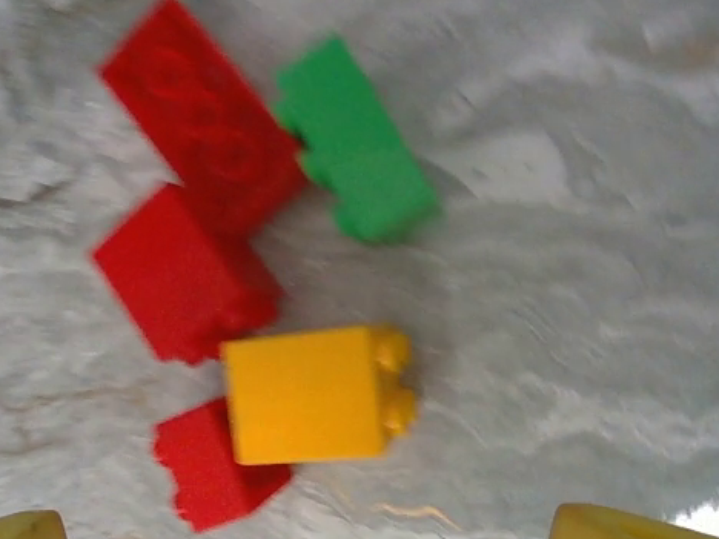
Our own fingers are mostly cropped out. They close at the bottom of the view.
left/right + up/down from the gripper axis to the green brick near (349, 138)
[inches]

0.4 in to the right, then 1.9 in up.

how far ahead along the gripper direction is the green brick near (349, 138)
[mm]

78 mm.

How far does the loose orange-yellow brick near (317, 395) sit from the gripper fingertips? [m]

0.056 m.

